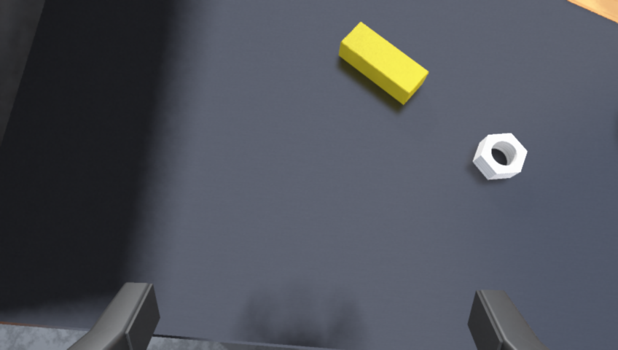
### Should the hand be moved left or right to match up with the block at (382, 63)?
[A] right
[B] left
[A] right

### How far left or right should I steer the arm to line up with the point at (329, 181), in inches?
0.4in to the right.

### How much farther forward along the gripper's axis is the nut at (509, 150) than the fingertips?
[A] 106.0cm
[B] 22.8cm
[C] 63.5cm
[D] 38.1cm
[B] 22.8cm

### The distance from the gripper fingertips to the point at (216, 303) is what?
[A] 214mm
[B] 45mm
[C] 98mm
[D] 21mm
[A] 214mm

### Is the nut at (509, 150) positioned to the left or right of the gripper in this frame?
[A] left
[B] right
[B] right

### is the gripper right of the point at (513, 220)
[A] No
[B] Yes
[A] No

